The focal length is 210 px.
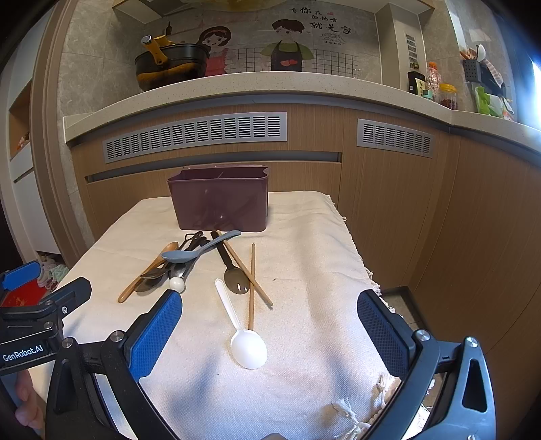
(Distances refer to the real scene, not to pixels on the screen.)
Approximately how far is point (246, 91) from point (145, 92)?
285 mm

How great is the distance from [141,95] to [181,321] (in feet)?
1.863

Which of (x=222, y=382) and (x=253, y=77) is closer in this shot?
(x=222, y=382)

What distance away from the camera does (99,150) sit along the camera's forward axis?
0.488m

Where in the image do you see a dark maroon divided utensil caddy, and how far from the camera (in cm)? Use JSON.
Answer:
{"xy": [220, 203], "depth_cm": 36.0}

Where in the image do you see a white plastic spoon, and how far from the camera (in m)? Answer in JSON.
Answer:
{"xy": [242, 333], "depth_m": 0.193}

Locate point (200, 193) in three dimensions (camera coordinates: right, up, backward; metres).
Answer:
(-0.122, 0.064, -0.351)

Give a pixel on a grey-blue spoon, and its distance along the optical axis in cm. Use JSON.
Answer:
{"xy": [200, 249], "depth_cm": 32.1}

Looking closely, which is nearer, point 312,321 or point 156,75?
point 312,321

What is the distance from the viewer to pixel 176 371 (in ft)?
0.507

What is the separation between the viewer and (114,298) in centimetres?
22.7

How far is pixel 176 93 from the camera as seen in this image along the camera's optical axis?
0.414 meters

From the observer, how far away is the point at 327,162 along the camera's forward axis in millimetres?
533

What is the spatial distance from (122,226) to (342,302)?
0.492 m

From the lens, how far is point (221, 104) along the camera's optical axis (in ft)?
1.499

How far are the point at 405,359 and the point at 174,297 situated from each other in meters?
0.112

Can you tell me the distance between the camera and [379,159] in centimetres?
52.0

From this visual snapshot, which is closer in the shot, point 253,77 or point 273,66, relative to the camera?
point 253,77

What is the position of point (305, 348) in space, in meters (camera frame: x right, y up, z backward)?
(0.036, -0.119, -0.184)

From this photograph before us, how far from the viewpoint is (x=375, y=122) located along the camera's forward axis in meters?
0.468
